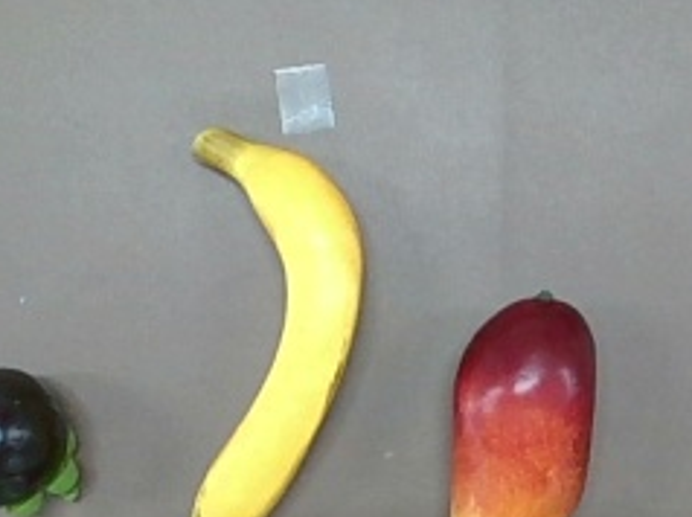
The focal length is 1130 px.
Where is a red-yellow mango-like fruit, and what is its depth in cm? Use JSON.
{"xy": [530, 367], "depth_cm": 48.1}
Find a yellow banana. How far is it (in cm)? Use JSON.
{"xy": [306, 210], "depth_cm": 50.0}
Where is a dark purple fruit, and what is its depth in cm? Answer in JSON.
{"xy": [1, 440], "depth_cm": 48.7}
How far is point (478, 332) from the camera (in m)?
0.51
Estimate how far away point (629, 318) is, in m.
0.53
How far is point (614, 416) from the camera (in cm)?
53.9
